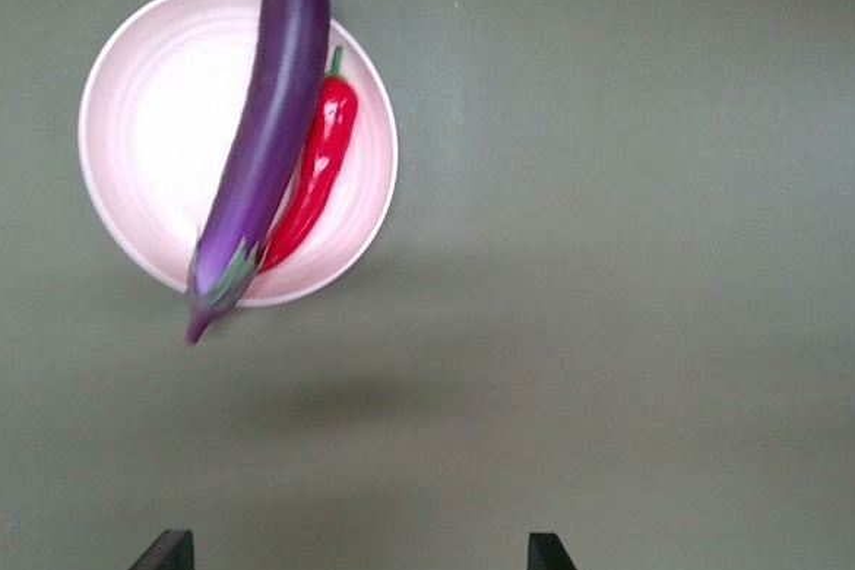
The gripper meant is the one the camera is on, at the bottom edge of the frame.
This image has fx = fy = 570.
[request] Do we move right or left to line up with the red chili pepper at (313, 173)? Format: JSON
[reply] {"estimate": "left"}
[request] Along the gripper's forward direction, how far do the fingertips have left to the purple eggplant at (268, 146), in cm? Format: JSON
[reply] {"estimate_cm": 17.6}
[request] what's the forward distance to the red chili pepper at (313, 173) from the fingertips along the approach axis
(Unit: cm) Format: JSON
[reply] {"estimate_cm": 21.7}
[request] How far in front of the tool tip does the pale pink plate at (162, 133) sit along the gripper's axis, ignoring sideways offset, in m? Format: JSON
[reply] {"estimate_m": 0.218}
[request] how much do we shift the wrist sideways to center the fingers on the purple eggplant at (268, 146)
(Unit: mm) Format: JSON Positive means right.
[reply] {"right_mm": -66}
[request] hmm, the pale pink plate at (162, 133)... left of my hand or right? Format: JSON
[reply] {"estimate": "left"}
